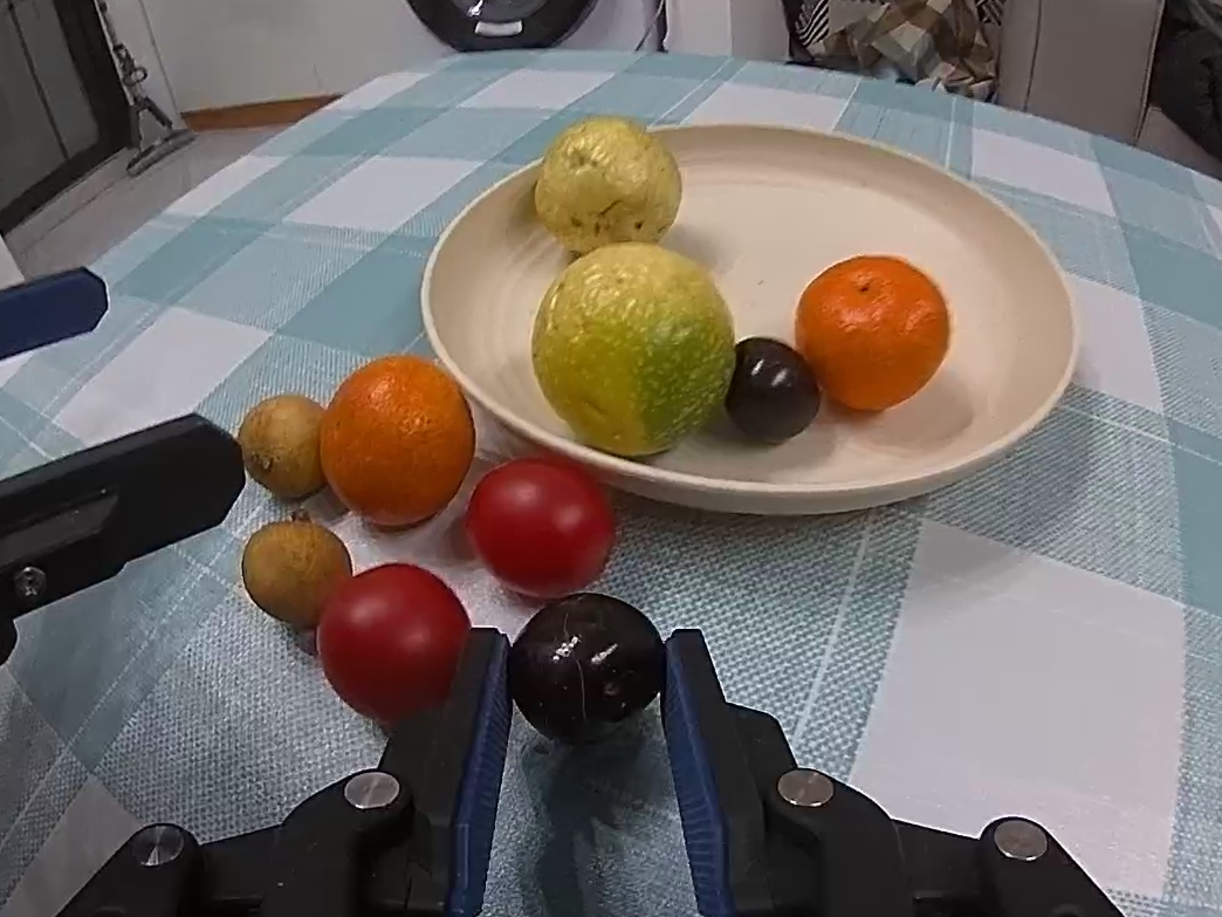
<question>Point to a dark plum, then give the depth in centimeters.</question>
<answer>[588, 665], 11.2 cm</answer>
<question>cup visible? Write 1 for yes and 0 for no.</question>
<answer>0</answer>
